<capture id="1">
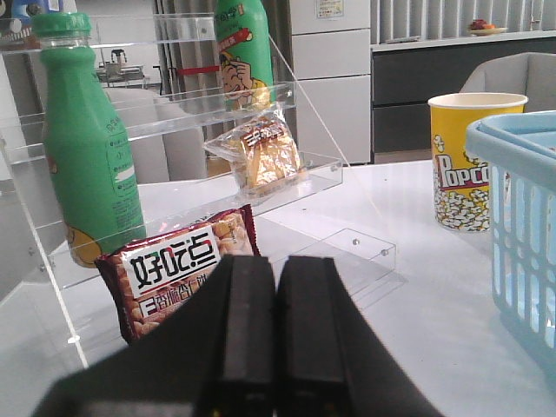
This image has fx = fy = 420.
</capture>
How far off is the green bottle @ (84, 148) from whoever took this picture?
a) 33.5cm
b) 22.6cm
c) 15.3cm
a
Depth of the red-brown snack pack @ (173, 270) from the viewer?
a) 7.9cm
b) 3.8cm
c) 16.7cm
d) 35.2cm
d
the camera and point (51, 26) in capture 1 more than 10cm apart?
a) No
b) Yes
b
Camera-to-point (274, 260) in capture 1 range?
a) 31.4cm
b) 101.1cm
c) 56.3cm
c
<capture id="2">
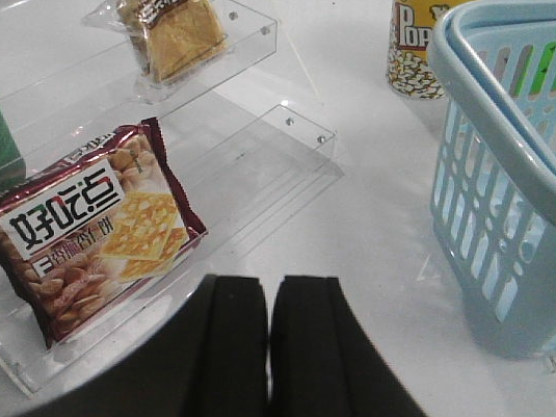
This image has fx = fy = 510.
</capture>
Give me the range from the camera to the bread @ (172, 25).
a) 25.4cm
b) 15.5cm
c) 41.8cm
c
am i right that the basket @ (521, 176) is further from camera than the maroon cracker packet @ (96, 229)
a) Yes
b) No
b
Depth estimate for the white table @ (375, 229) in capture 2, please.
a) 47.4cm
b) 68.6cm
a
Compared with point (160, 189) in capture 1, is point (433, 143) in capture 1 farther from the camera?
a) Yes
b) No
b
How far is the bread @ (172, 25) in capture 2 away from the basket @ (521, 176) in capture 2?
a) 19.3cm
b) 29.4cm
b
